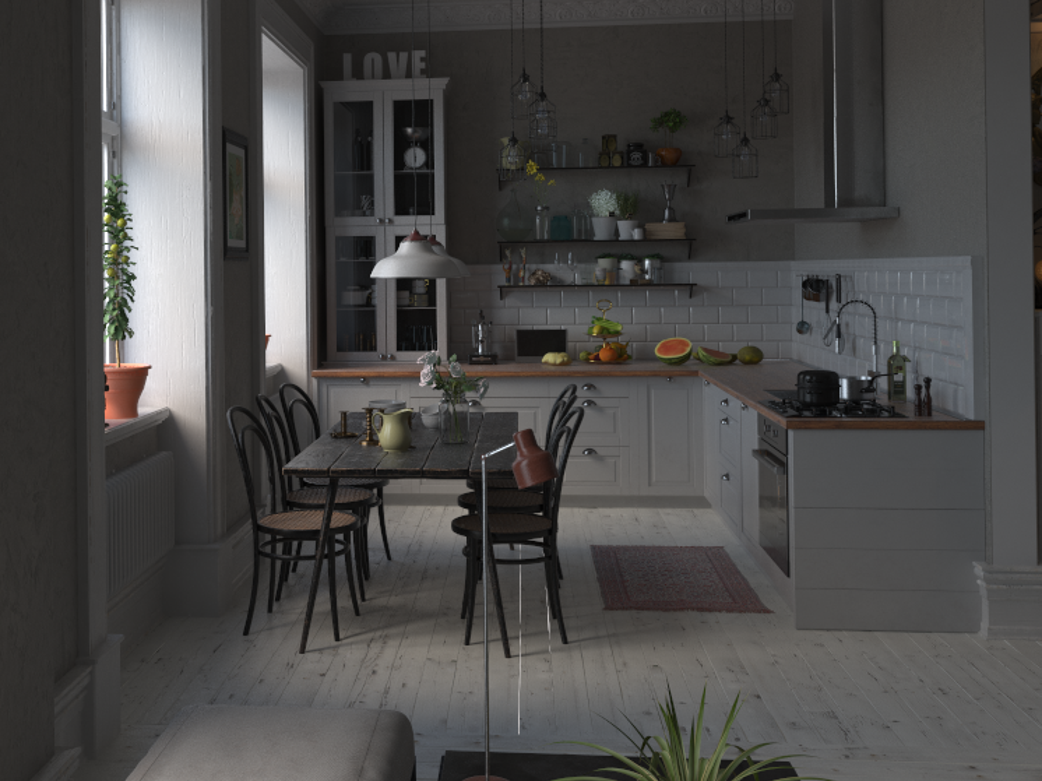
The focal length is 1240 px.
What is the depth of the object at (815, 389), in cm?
526.7
